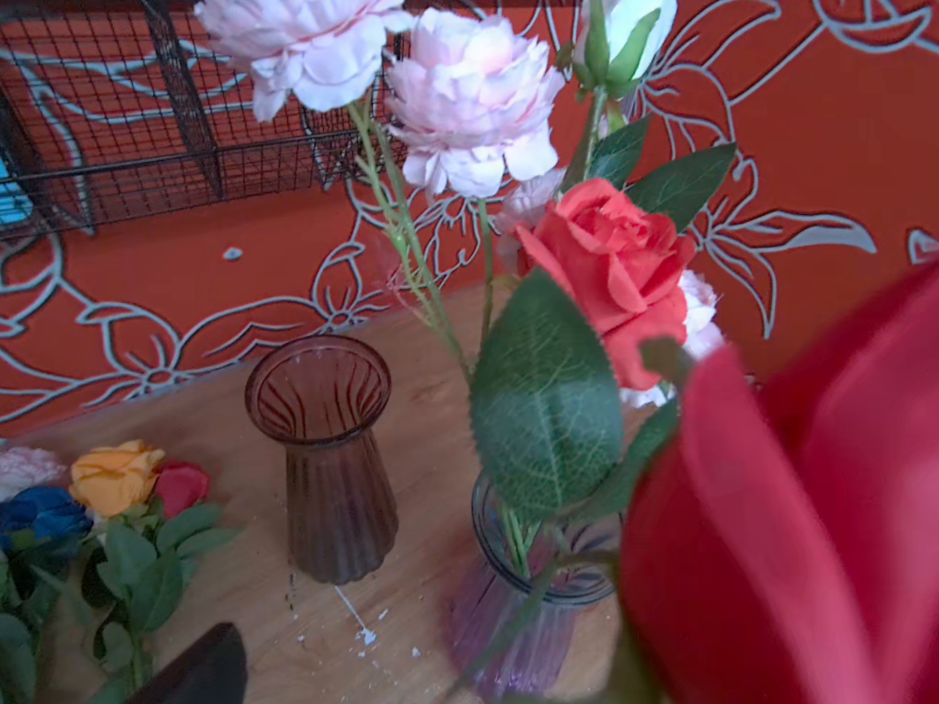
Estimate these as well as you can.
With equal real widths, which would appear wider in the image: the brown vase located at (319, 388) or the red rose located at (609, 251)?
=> the red rose
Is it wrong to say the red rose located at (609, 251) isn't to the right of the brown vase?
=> yes
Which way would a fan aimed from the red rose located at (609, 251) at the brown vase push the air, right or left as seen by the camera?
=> left
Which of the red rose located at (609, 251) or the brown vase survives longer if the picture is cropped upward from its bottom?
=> the red rose
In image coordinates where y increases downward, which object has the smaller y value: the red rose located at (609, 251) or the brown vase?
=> the red rose
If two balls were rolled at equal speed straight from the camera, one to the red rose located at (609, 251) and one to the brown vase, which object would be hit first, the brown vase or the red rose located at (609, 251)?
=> the red rose
